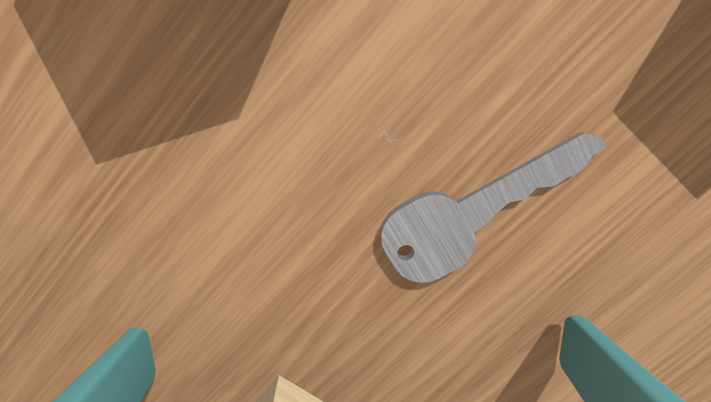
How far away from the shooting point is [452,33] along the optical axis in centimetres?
8.6

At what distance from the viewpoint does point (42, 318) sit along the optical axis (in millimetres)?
104

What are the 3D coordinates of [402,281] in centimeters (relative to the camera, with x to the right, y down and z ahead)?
(1.2, 2.0, 10.4)

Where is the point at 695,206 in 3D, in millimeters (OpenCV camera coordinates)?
(81, 1, 100)

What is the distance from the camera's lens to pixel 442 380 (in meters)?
0.113

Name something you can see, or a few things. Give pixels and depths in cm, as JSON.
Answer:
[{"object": "key", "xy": [458, 221], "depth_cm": 9.6}]

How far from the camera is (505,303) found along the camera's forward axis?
10.6cm

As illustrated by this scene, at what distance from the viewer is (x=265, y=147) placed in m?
0.092

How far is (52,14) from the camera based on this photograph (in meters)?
0.083

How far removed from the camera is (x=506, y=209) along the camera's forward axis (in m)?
0.099

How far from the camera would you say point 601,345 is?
91 millimetres
